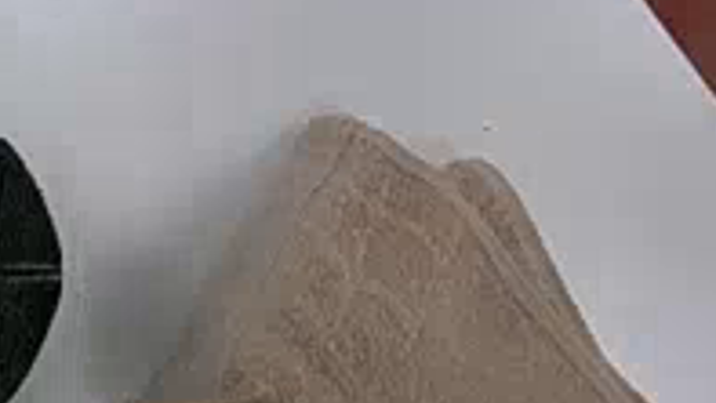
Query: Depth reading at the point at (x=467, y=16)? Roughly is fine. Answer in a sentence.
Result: From the lens, the point at (x=467, y=16) is about 368 mm away.
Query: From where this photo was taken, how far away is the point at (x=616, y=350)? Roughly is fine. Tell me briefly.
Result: The point at (x=616, y=350) sits 362 mm from the camera.
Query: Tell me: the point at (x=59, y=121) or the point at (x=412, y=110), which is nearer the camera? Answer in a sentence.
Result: Looking at the point at (x=59, y=121) and the point at (x=412, y=110), what sits nearer the lens is the point at (x=59, y=121).
